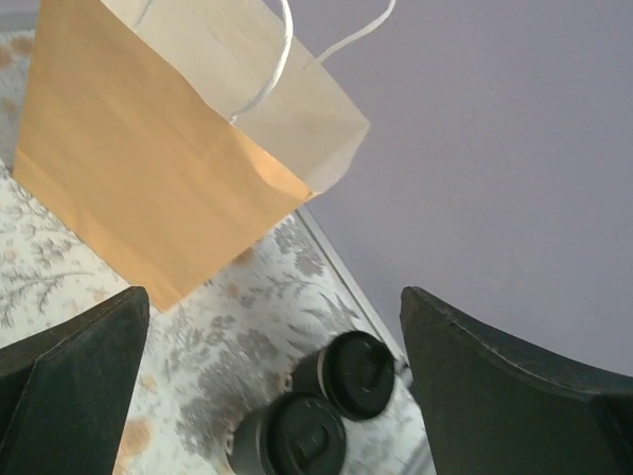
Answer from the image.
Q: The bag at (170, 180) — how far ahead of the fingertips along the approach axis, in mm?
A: 168 millimetres
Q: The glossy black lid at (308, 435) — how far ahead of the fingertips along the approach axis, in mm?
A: 37 millimetres
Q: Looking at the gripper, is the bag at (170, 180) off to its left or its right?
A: left
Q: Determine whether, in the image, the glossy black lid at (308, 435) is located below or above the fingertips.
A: below
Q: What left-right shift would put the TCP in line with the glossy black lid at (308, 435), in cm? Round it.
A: 2 centimetres right
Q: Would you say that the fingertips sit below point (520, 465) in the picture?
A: no
